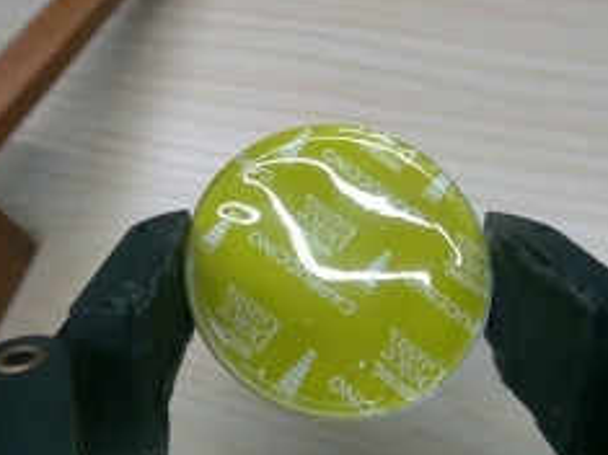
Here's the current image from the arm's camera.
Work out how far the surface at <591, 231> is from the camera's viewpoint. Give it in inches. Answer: Approx. 7.1 in
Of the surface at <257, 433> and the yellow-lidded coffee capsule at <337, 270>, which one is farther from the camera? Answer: The surface at <257, 433>
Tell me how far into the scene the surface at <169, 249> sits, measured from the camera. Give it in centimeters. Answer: Approx. 8.3 cm
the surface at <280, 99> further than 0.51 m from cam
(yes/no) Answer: No
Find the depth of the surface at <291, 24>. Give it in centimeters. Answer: Approx. 22.9 cm
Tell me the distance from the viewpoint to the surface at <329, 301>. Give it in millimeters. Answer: Approx. 83 mm
